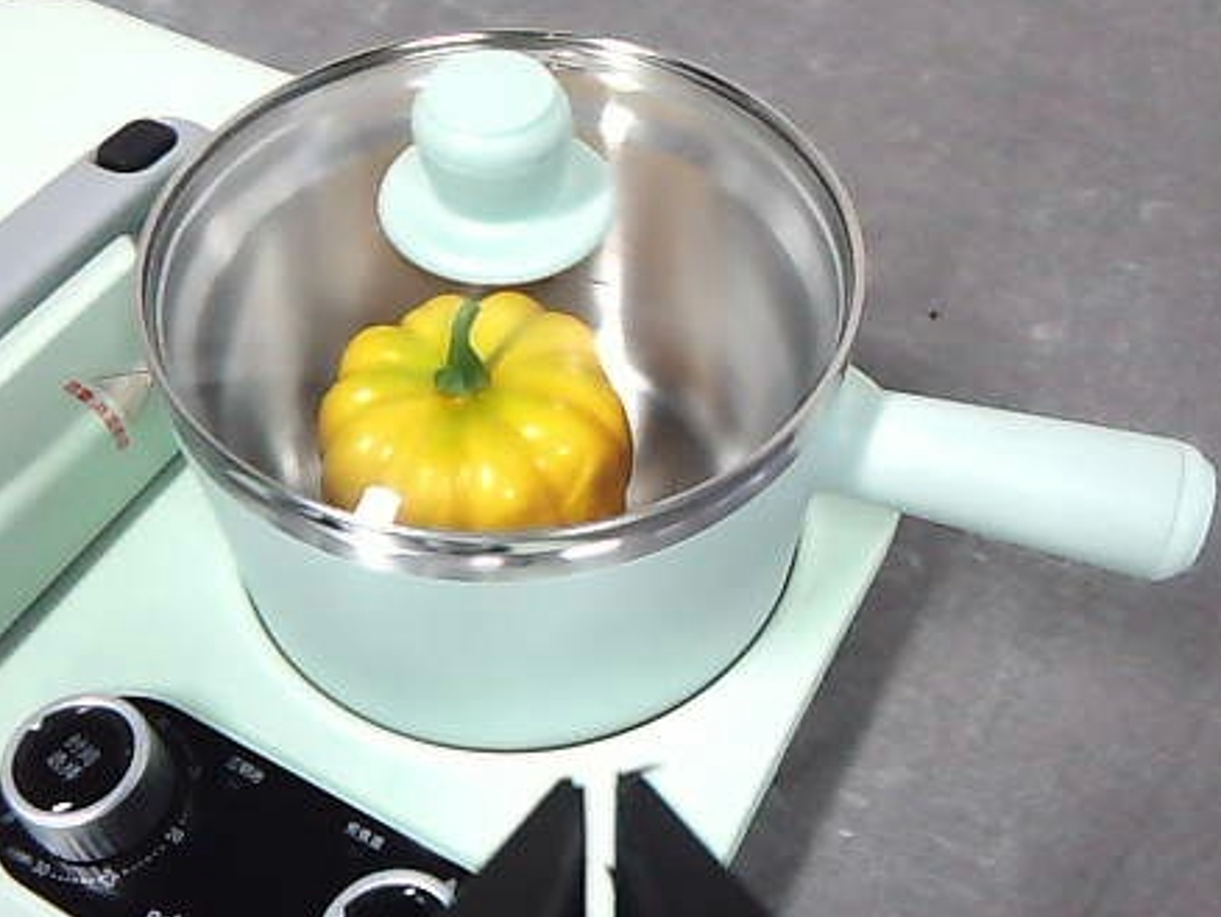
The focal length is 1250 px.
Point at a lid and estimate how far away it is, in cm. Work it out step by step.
Position in the image: (592, 174)
Edges: (151, 354), (860, 249)
Size in pixels = √((860 − 151)² + (354 − 249)²) = 717 px
True size ≈ 15.5 cm
Depth = focal length × true size ÷ size in pixels = 1250 × 15.5 ÷ 717 = 27.0 cm
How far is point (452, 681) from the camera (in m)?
0.277
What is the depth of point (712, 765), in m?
0.304
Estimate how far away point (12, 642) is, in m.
0.322
